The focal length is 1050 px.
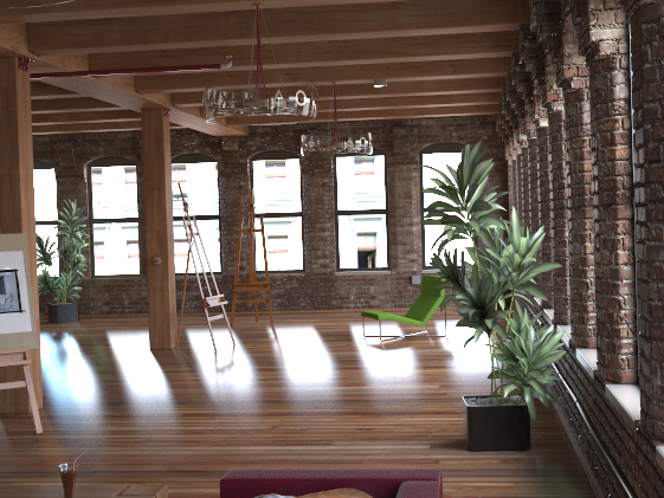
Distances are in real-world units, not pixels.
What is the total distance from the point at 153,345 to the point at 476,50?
235 inches

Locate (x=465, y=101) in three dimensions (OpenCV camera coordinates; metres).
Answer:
(1.83, -2.02, 14.31)

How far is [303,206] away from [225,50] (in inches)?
315

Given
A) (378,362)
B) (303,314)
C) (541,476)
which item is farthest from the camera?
(303,314)

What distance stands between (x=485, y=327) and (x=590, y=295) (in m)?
0.71

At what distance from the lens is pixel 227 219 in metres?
18.2

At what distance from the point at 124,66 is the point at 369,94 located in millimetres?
3648

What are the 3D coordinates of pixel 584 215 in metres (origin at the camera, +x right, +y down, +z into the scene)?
(1.66, -0.22, 6.89)

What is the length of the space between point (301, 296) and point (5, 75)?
9666mm

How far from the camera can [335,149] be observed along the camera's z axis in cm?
1131

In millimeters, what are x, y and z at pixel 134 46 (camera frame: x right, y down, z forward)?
(-1686, -1727, 8938)

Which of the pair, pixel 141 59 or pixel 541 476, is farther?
pixel 141 59

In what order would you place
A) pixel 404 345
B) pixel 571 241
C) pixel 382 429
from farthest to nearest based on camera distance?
pixel 404 345
pixel 382 429
pixel 571 241

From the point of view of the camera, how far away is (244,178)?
18.2 m

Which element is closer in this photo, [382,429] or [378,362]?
[382,429]

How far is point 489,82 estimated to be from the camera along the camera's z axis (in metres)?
12.8

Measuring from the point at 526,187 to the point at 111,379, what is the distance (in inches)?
214

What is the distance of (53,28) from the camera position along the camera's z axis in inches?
352

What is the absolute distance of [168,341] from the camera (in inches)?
529

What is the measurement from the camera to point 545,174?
9.84m

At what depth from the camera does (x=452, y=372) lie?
10.7 m

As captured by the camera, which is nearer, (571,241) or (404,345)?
(571,241)

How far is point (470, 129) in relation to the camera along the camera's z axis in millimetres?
17624
